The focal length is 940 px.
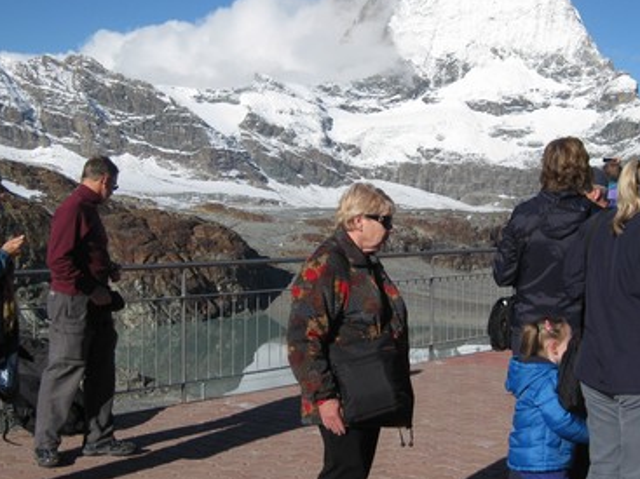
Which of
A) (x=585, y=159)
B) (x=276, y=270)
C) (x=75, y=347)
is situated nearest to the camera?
(x=585, y=159)

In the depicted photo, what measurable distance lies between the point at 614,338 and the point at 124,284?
20.0m

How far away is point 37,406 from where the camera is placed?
649 cm

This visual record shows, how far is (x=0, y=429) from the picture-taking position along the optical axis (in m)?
7.50

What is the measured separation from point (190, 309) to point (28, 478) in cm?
731

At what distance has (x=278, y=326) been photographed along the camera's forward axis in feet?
39.0

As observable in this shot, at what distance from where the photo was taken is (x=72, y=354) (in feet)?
20.6

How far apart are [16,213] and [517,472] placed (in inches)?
919

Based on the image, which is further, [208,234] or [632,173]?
[208,234]

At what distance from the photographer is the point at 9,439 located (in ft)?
23.1

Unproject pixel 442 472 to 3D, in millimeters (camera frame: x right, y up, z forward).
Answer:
(828, -1581, 6370)

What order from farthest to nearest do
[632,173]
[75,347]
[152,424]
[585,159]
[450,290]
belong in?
[450,290], [152,424], [75,347], [585,159], [632,173]

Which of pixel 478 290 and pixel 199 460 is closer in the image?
pixel 199 460

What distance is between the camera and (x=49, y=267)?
634cm

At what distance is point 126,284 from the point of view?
74.9ft

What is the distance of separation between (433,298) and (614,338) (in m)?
7.91

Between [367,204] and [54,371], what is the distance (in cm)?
304

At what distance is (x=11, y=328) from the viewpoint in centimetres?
528

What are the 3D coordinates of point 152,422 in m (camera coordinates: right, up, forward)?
(-1.37, -1.51, 7.82)

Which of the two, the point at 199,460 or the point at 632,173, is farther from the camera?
the point at 199,460

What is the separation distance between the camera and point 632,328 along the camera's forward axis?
3.62 metres

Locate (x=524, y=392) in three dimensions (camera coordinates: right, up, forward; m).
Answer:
(0.96, -0.72, 4.41)

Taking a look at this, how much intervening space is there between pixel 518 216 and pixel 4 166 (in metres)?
39.2
